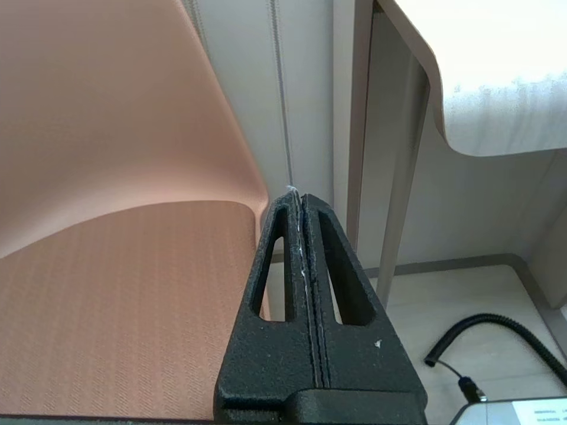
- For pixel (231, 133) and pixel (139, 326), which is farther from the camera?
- Pixel (231, 133).
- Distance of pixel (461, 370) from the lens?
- ~34.8 inches.
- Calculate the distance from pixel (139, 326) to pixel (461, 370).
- ~29.5 inches.
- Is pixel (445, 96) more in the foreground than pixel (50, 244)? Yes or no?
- Yes.
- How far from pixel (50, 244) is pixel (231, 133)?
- ~12.7 inches.
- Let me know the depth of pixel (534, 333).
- ~36.3 inches.
